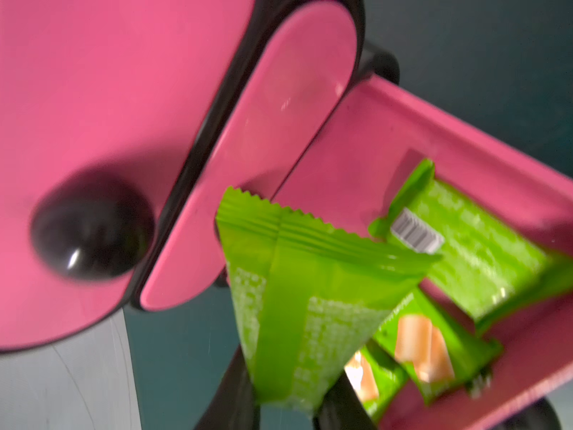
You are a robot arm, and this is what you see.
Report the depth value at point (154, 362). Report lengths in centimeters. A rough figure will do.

38 centimeters

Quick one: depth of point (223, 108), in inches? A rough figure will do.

3 inches

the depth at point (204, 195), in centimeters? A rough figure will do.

10 centimeters

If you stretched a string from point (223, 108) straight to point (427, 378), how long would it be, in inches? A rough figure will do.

7 inches

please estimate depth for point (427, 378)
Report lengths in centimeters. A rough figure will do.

14 centimeters

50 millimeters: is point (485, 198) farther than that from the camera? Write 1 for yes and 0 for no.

1

